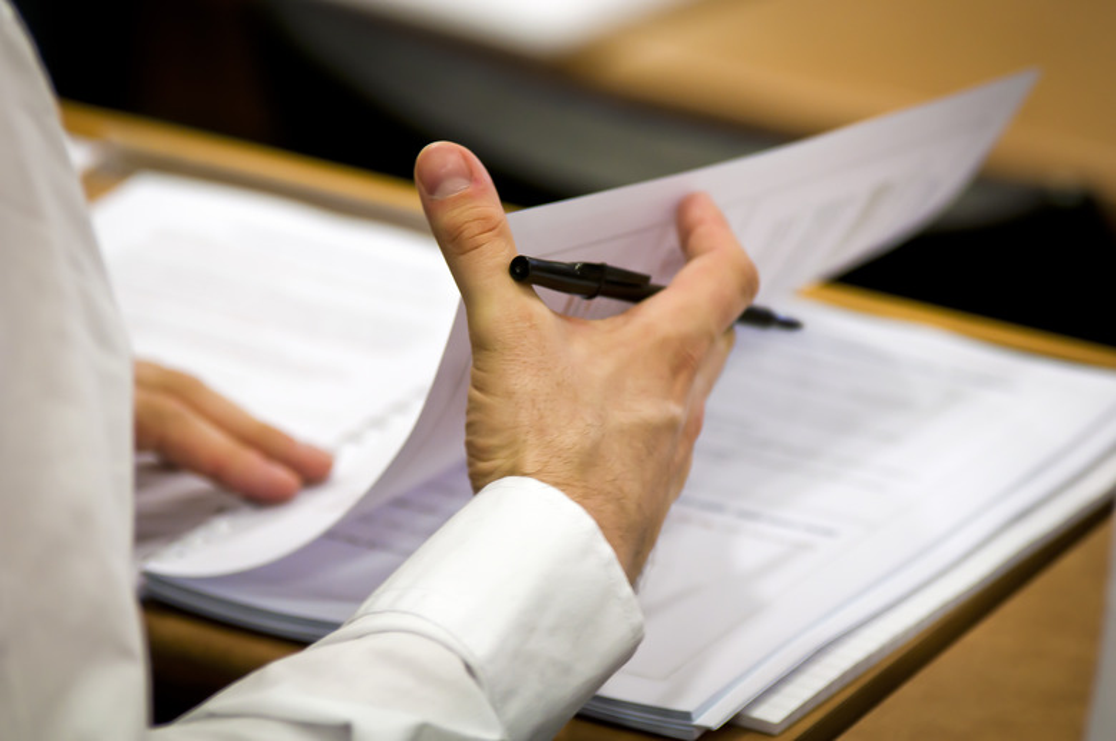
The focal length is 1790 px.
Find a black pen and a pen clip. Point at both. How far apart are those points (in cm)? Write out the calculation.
Black pen: pixel (617, 286), depth ≈ 60.2 cm
Pen clip: pixel (608, 276), depth ≈ 59.7 cm
Offset in the image plane ≈ 0.4 cm
Depth offset = 60.2 - 59.7 = 0.5 cm
Straight-line distance = √(offset in the image plane² + depth offset²) = √(0.4² + 0.5²) = 0.6 cm
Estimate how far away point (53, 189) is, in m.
0.54
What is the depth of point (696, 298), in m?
0.60
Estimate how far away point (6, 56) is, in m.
0.54
